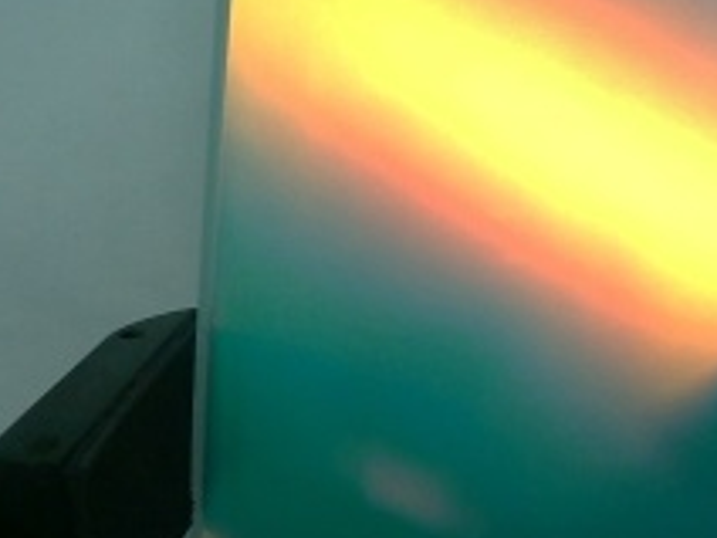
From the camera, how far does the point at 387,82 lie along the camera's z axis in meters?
0.086

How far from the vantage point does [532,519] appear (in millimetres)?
79

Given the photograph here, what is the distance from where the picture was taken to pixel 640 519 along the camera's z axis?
0.256 feet

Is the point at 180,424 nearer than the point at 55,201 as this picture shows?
Yes

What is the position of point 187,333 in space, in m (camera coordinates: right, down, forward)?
(-0.020, 0.008, 0.087)

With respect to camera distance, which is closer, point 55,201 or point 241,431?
point 241,431

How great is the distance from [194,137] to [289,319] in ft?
0.199

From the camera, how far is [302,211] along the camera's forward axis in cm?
8.5

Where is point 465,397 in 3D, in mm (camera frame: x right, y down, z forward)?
(12, 14, 81)

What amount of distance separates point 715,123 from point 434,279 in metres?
0.037

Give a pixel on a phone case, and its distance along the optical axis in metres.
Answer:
(495, 302), 0.082 metres

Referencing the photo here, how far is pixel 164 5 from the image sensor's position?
0.139 m

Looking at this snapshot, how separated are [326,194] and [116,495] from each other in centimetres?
3.9

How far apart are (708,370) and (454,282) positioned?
3.0 centimetres

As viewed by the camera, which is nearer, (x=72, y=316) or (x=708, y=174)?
(x=708, y=174)

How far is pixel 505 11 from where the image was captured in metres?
0.086

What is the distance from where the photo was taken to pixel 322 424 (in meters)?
0.083

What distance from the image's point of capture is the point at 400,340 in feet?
0.271
